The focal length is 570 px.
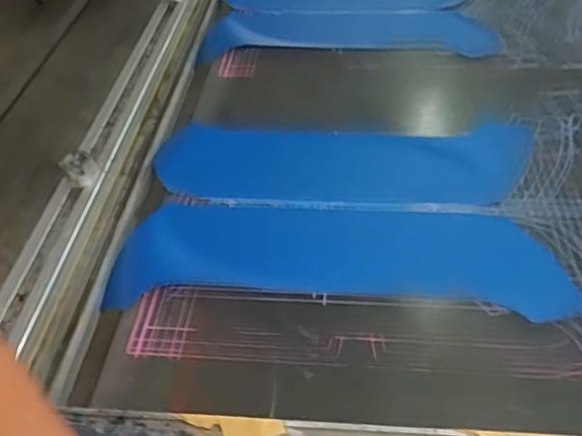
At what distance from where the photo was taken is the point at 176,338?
0.563 m

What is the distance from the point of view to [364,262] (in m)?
0.681

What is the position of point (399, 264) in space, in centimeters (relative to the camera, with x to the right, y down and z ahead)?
(12.8, 5.5, 67.1)

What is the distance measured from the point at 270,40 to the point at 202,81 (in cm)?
13.4

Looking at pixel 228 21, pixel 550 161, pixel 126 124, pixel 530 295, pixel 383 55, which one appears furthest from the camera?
pixel 228 21

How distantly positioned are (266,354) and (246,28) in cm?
62.0

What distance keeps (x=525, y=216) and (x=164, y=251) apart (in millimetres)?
421

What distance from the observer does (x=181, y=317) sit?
1.909 feet

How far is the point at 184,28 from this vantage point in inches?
39.77

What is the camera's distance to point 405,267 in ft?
2.200

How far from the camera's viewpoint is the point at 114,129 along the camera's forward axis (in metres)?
0.784

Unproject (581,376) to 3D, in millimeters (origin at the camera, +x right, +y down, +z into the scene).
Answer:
(257, 141, 505)

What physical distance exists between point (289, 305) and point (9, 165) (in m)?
1.618

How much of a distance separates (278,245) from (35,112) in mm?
1560

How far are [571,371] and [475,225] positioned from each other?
0.195m

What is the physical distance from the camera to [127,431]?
1.544 feet

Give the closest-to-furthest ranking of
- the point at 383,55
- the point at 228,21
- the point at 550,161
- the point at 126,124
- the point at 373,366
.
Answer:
the point at 373,366
the point at 550,161
the point at 126,124
the point at 383,55
the point at 228,21

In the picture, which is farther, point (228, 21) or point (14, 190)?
point (14, 190)

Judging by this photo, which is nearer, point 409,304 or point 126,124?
point 409,304

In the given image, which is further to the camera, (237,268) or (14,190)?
(14,190)

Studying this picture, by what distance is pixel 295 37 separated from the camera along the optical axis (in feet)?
3.131

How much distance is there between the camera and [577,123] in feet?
2.470

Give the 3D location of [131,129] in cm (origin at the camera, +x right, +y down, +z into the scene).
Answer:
(-21.9, -12.1, 78.3)
